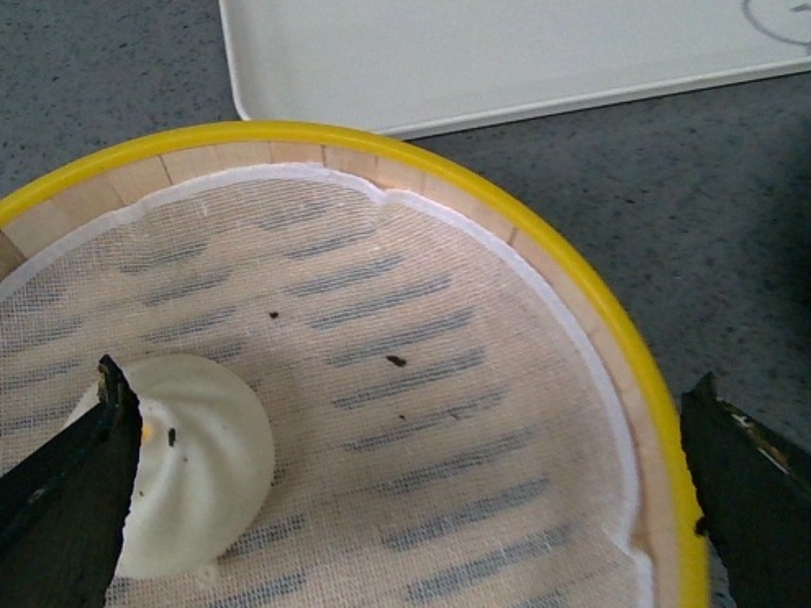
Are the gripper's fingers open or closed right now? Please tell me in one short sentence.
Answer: The gripper is open.
Fingertips to the tray at (510, 4), what's the distance?
Answer: 28.2 cm
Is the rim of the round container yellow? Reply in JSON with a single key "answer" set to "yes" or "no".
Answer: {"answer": "yes"}
Lateral offset, tool tip to the bun at (195, 471)?
Answer: left by 4.4 cm
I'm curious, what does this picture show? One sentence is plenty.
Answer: Two dark gripper fingers are held over a round, cloth-lined steamer basket with a yellow rim and a white bun inside, with a white tray nearby on a speckled grey surface.
